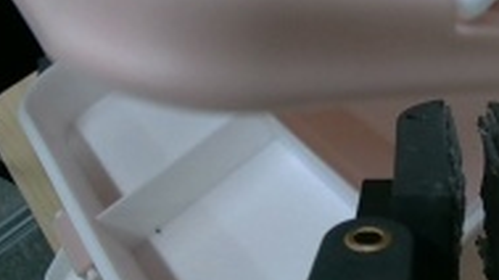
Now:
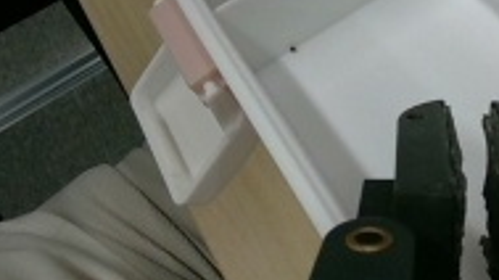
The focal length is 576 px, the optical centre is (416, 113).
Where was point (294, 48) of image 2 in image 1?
[158, 230]
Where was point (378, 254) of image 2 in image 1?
on the gripper
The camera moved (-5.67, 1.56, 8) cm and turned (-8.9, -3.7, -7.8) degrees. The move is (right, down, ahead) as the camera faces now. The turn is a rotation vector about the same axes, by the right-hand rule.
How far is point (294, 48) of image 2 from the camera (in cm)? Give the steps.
Same point in image 1: (158, 230)
Lens distortion: small
Corrected for the turn = (158, 230) rotated by (8.9, 3.7, 7.8) degrees = (198, 105)
Disparity in x = 198 - 294 = -96 px
Pixels from centre = 198 - 416 = -218 px
Depth = (focal length × move right - pixels from centre × move ahead) / disparity = (576 × (-5.67) - (-218) × 8) / (-96) = (-3265.92 - (-1744)) / (-96) = -1521.92 / (-96) = 15.9 cm
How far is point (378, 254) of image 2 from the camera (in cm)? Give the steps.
Same point in image 1: it moves with the camera, so can't triangulate
Depth by eye ≈ 6.6 cm
